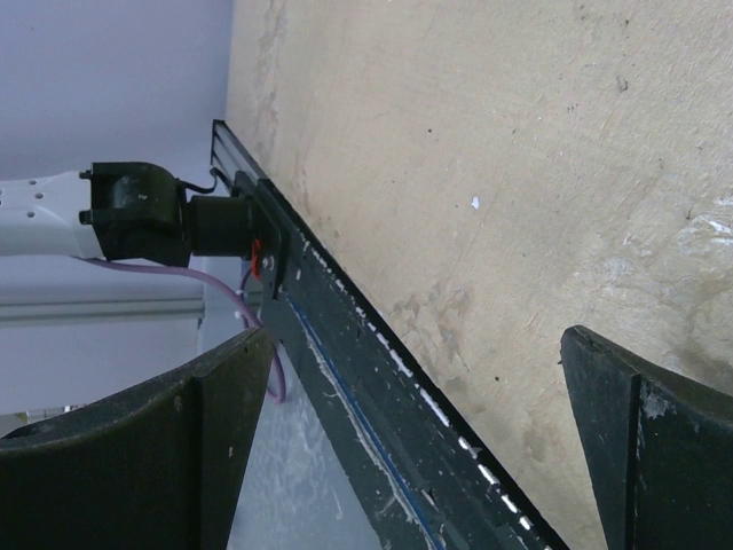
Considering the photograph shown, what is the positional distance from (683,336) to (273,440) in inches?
17.26

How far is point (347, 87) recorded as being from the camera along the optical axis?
349mm

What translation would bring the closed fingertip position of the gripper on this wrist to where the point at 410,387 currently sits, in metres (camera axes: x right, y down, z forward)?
(0.010, 0.045, 0.126)

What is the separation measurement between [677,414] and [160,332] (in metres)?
0.881

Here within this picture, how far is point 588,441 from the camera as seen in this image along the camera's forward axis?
0.397 feet

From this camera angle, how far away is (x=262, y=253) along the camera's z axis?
502 mm

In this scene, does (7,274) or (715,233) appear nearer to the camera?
(715,233)

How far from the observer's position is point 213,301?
786mm

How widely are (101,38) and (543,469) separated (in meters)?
0.724

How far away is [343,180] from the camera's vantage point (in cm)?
36.1

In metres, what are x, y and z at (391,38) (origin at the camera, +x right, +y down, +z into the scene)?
(0.015, -0.140, 0.293)

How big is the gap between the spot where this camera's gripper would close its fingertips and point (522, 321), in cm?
7.0

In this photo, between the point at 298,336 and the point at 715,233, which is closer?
the point at 715,233

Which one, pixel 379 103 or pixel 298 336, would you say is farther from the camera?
pixel 298 336

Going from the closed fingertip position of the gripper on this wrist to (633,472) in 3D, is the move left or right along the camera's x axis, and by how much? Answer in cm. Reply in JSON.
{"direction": "right", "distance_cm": 3.9}

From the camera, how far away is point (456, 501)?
236 mm

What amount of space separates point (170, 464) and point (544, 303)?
0.142 metres

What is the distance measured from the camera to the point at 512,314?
8.01 inches

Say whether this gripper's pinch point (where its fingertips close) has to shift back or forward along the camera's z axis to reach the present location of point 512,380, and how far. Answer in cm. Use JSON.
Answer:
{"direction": "forward", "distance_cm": 5.5}

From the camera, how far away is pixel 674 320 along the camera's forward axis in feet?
0.458

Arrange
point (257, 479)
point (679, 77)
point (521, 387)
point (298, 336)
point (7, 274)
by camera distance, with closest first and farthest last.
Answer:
point (679, 77)
point (521, 387)
point (298, 336)
point (257, 479)
point (7, 274)

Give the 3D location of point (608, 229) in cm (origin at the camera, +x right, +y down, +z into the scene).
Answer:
(8.2, -1.5, 16.0)

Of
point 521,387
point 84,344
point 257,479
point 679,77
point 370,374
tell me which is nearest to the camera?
point 679,77

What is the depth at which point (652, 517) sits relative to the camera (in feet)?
0.285

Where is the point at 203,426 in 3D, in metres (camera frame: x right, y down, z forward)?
(-0.034, 0.032, 0.107)

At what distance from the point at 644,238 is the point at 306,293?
309 millimetres

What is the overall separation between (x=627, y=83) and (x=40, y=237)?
0.455 m
